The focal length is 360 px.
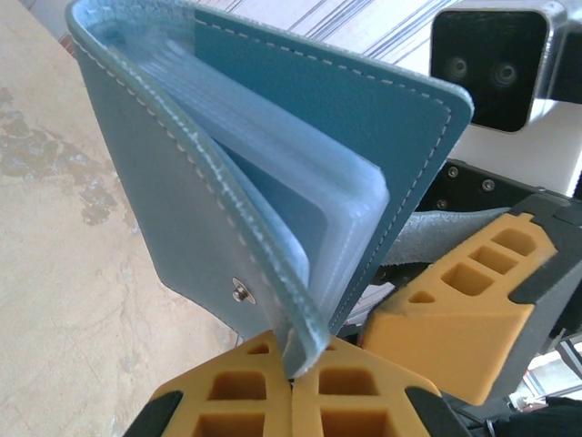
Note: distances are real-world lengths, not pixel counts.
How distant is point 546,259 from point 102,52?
12.1 cm

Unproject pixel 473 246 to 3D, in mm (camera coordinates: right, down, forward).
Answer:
(56, 9, 106)

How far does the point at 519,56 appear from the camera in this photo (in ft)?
0.397

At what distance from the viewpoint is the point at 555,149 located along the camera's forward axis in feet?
0.453

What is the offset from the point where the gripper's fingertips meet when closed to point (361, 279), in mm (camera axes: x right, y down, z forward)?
(20, -17, 5)

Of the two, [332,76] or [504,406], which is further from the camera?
[504,406]

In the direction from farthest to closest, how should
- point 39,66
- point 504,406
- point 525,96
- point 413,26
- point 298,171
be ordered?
point 504,406 → point 413,26 → point 39,66 → point 525,96 → point 298,171

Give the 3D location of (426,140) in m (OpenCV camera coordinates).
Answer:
(0.028, -0.015, 0.072)

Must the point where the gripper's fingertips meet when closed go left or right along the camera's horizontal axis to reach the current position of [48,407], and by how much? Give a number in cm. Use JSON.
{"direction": "left", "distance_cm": 18.0}

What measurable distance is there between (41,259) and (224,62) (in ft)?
1.065

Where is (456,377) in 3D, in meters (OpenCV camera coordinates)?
(0.046, 0.043, 0.095)

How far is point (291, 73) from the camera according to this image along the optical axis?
73mm

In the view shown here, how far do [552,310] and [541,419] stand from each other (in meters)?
2.839

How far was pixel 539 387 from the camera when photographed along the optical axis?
2.913 meters

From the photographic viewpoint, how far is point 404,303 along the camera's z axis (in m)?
0.092

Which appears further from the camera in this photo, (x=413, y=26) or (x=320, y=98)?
(x=413, y=26)

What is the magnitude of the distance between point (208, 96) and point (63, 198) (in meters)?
0.368

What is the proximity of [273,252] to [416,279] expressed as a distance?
0.177 ft

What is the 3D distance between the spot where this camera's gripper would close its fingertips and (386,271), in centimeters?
9.2

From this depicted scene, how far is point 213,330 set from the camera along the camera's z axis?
0.452 metres

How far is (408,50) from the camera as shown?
0.547 meters

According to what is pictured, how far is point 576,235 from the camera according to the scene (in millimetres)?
106

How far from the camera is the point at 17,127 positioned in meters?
0.365

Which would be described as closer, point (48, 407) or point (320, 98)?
point (320, 98)

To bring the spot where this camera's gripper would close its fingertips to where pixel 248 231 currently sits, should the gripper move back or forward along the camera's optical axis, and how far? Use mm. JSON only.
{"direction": "back", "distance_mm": 32}

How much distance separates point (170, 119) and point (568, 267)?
0.108 m

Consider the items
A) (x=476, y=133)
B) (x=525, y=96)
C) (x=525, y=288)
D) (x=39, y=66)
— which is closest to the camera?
(x=525, y=288)
